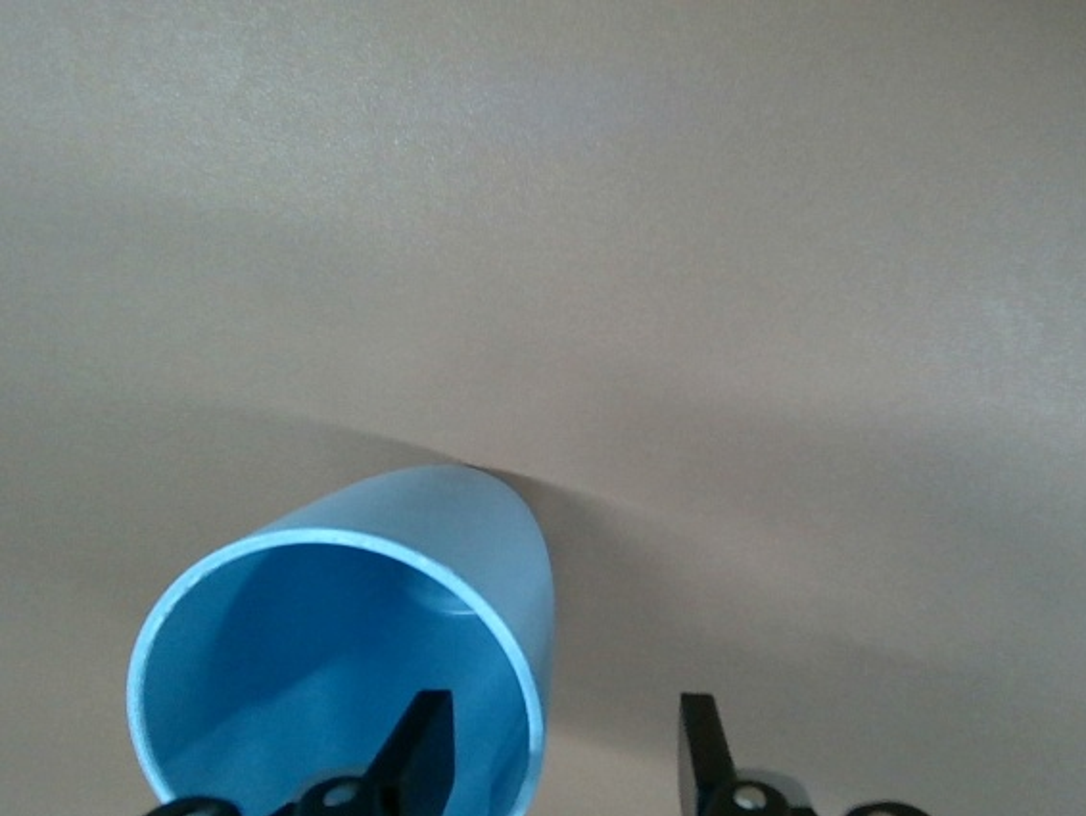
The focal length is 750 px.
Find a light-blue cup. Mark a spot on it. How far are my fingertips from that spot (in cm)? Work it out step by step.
Where the fingertips would meet: pixel (569, 734), depth ≈ 16.4 cm
Light-blue cup: pixel (283, 653), depth ≈ 18.1 cm
Ahead = object depth - fingertip depth = 18.1 - 16.4 = 1.7 cm
Right of the fingertips ≈ -7.1 cm
Down from the fingertips ≈ -1.3 cm
Total distance = sqrt(ahead^2 + right^2 + down^2) = sqrt(1.7^2 + (-7.1)^2 + (-1.3)^2) = 7.4 cm
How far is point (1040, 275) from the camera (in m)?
0.217
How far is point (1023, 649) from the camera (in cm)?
24.3
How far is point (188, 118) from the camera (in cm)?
20.9
